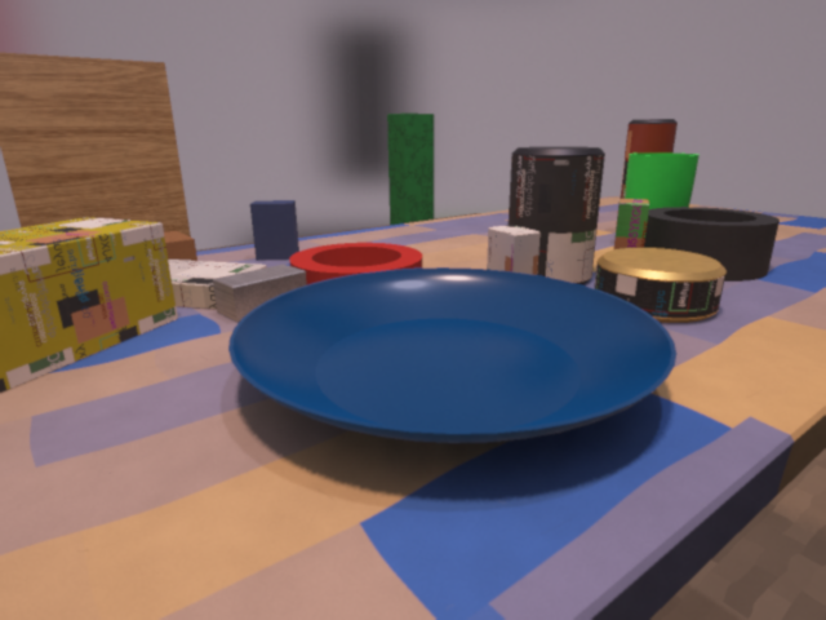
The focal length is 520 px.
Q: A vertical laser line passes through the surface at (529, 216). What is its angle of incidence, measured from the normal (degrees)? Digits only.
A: 90
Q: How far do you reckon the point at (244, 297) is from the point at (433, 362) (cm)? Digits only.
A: 15.1
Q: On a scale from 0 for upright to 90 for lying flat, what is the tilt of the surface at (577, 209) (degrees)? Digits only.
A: 0
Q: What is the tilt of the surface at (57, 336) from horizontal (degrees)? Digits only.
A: 90
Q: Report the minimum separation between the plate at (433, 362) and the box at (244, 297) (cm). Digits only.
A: 4.0
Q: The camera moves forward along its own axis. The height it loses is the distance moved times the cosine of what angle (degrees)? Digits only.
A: 71
